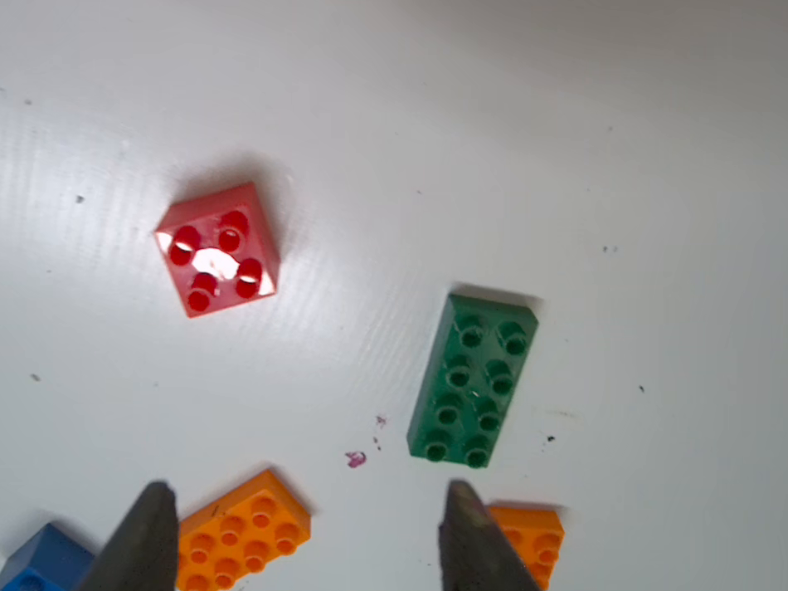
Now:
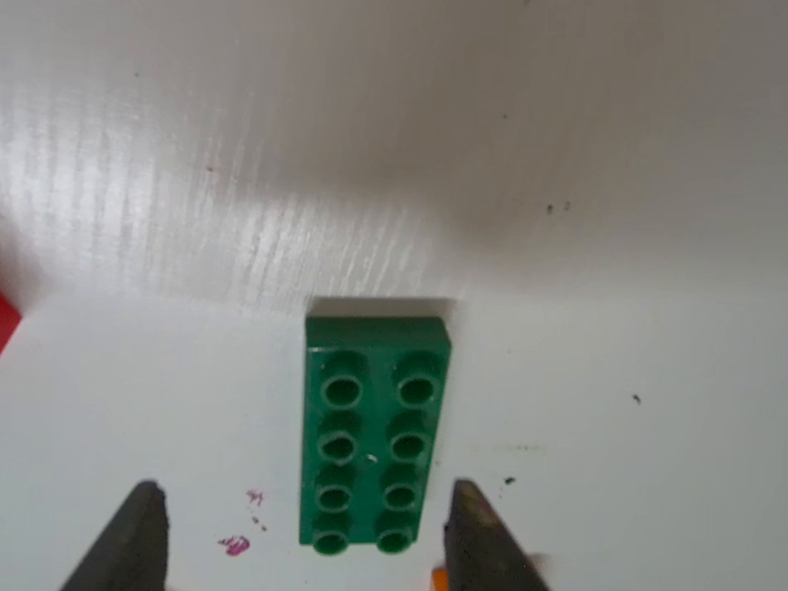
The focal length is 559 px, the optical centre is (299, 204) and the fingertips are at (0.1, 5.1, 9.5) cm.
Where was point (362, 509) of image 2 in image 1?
[460, 431]
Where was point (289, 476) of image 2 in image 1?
[409, 408]
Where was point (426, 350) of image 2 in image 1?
[521, 323]
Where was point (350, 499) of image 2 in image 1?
[457, 419]
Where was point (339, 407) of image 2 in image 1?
[466, 349]
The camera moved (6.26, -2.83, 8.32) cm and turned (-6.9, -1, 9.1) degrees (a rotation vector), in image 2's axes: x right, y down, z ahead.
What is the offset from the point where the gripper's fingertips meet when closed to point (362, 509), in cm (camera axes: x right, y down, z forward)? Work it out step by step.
Same point in image 1: (460, 431)
Lens distortion: small
Corrected for the turn = (460, 431) rotated by (6.9, 1, -9.1) degrees = (492, 330)
Disparity in y = 330 − 509 = -179 px
Pixels from centre = 330 − 204 = 126 px
Depth = (focal length × move down − pixels from centre × move ahead) ÷ disparity = (559 × (-2.83) − 126 × 8.32) ÷ (-179) = (-1581.97 − 1048.32) ÷ (-179) = -2630.29 ÷ (-179) = 14.7 cm
Right of the camera ≈ 1.7 cm
Down from the camera ≈ 7.5 cm
Offset = (right, down, depth) − fingertips = (1.7, 7.5, 14.7) − (0.1, 5.1, 9.5) = (1.6, 2.4, 5.2) cm
Between the fingers? no
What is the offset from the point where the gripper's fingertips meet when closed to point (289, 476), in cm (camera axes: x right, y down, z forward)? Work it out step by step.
Same point in image 1: (409, 408)
Lens distortion: small
Corrected for the turn = (409, 408) rotated by (6.9, 1, -9.1) degrees = (440, 316)
Disparity in y = 316 − 476 = -160 px
Pixels from centre = 316 − 204 = 112 px
Depth = (focal length × move down − pixels from centre × move ahead) ÷ disparity = (559 × (-2.83) − 112 × 8.32) ÷ (-160) = (-1581.97 − 931.84) ÷ (-160) = -2513.81 ÷ (-160) = 15.7 cm
Right of the camera ≈ -0.3 cm
Down from the camera ≈ 7.1 cm
Offset = (right, down, depth) − fingertips = (-0.3, 7.1, 15.7) − (0.1, 5.1, 9.5) = (-0.4, 2.0, 6.2) cm
Between the fingers? no
